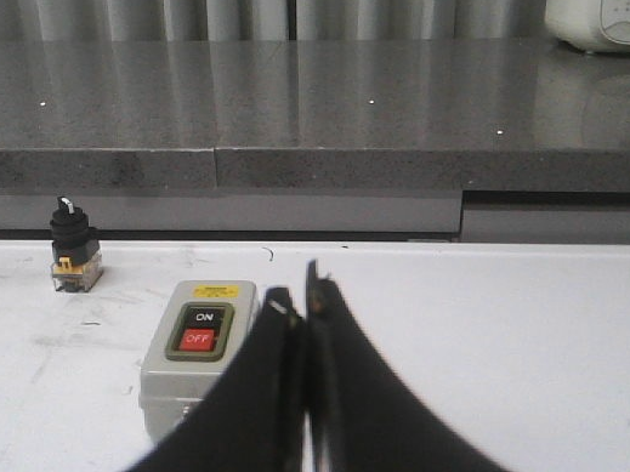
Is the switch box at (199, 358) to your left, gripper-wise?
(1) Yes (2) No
1
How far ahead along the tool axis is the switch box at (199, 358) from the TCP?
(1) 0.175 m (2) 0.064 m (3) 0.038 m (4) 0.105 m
1
